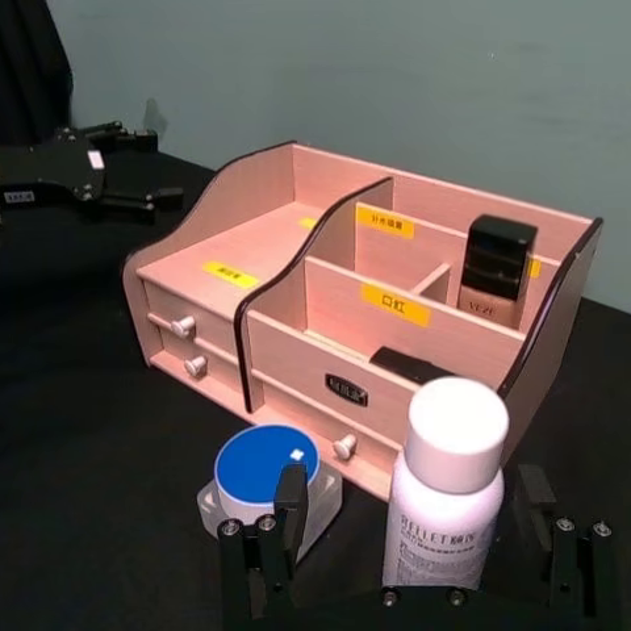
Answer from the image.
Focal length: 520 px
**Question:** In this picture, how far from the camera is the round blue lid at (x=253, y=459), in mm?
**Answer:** It's roughly 271 mm from the lens.

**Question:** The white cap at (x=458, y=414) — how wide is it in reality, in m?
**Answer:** About 0.03 m across.

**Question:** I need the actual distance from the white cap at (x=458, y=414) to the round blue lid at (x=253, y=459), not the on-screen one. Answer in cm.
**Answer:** Around 14 cm, point to point.

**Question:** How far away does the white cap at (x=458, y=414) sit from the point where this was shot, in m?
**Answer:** Maybe 0.18 m.

